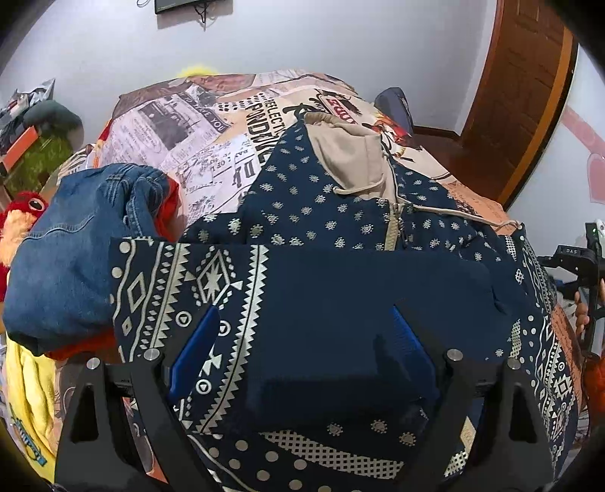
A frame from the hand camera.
[request] Give me the direct distance from the bed @ <197, 125> to the surface at <190, 303>. In cm, please. Number only.
[reply] 43.2
[request] Guess how far the navy hoodie @ <340, 235> is from the lens. In cm, please. Number only.
[reply] 22.3
[request] the surface at <261, 45> further than 52 centimetres from cam
(Y/N)
[reply] Y
[request] depth from camera for the bed @ <197, 125>
In cm, please. Number only.
[reply] 42.2
